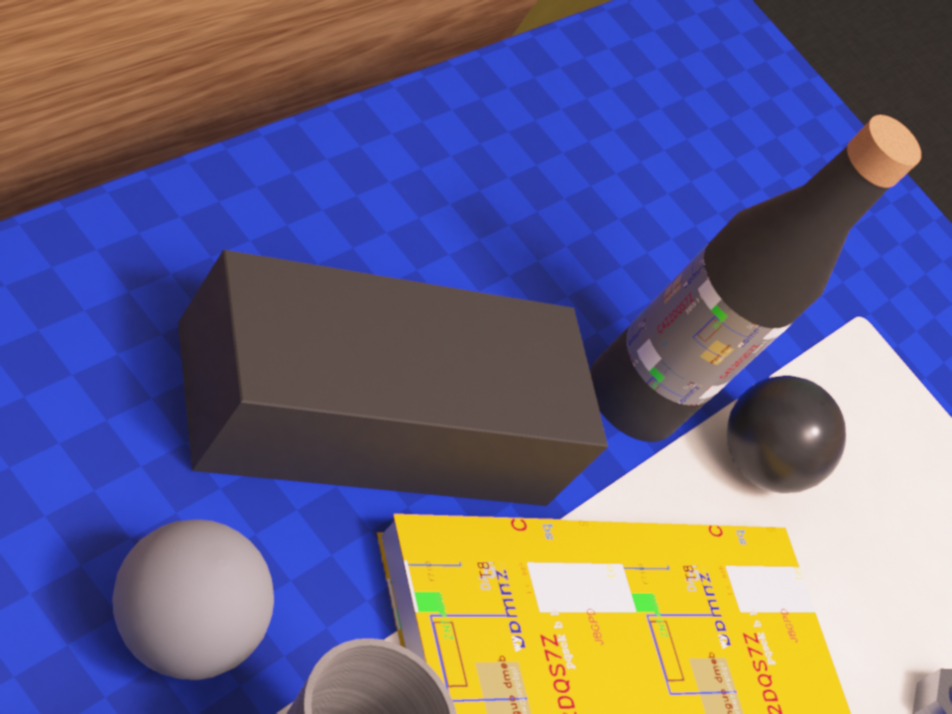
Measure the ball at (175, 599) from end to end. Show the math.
Real span: about 6.5 cm
Edges: (113, 599), (273, 599)
Span in pixels = 273 - 113 = 160 px
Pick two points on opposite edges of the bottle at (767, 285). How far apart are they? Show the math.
Real span: about 5.8 cm
Edges: (717, 234), (798, 316)
Span in pixels = sqrt((798 - 717)^2 + (316 - 234)^2) = 115 px
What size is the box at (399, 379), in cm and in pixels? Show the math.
Real span: about 20.6 cm
Edges: (181, 357), (596, 399)
Span in pixels = sqrt((596 - 181)^2 + (399 - 357)^2) = 417 px
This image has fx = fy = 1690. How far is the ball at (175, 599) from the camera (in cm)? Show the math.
Distance = focal length * real span / span in pixels = 1690 * 6.5 / 160 = 68.7 cm
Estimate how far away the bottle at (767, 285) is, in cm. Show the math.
Distance = focal length * real span / span in pixels = 1690 * 5.8 / 115 = 85.2 cm
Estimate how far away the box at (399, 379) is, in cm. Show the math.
Distance = focal length * real span / span in pixels = 1690 * 20.6 / 417 = 83.5 cm
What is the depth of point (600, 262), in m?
1.009
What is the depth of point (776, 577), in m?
0.903
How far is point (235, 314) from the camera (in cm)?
76.8
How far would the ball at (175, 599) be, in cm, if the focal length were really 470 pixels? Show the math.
Distance = focal length * real span / span in pixels = 470 * 6.5 / 160 = 19.1 cm
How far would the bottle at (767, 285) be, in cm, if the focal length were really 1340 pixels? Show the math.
Distance = focal length * real span / span in pixels = 1340 * 5.8 / 115 = 67.6 cm
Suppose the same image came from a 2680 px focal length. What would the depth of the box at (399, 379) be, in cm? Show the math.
Distance = focal length * real span / span in pixels = 2680 * 20.6 / 417 = 132.4 cm
